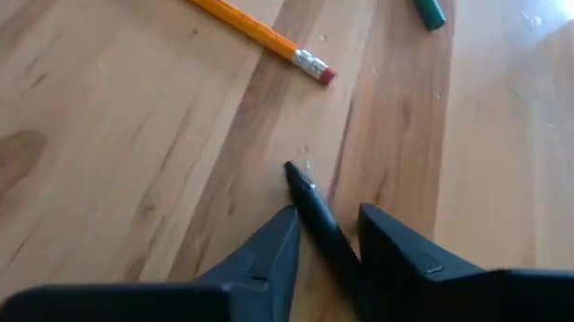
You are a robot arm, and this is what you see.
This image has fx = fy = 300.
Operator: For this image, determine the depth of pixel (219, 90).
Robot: Approximately 0.103 meters.
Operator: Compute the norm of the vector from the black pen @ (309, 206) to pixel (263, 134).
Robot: Approximately 0.028 meters.
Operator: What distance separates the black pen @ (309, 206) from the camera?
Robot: Approximately 0.088 meters.
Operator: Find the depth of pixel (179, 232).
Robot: About 0.089 meters from the camera.
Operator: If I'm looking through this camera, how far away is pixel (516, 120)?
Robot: Looks like 0.113 meters.
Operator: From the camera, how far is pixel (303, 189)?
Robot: Somewhere near 0.090 meters.
